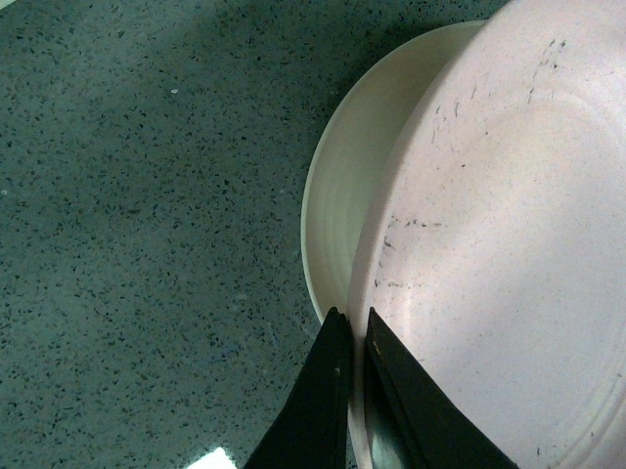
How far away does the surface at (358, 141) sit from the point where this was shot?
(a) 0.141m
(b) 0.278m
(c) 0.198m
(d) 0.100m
(c) 0.198m
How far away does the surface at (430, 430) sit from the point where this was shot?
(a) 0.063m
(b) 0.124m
(a) 0.063m
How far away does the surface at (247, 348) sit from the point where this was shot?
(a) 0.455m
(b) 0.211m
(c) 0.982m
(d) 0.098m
(b) 0.211m
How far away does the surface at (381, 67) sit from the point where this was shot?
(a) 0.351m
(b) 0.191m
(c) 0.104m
(b) 0.191m
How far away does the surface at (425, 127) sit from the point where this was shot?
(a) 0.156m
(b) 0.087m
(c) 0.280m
(b) 0.087m
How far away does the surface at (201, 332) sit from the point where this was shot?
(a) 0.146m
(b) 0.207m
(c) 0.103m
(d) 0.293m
(b) 0.207m
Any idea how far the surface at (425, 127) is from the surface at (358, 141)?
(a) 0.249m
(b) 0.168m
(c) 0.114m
(c) 0.114m
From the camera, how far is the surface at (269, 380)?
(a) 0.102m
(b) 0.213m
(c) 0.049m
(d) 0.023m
(b) 0.213m
